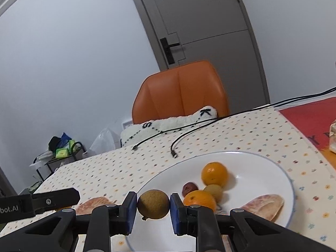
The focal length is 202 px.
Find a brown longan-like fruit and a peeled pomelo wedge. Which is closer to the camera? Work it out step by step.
Brown longan-like fruit: at (153, 204), depth ≈ 12.5 cm
Peeled pomelo wedge: at (263, 205), depth ≈ 18.9 cm
Depths: 12.5 < 18.9
Closer: brown longan-like fruit
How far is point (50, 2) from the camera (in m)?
1.405
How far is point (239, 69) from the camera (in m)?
1.527
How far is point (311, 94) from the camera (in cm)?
86.2
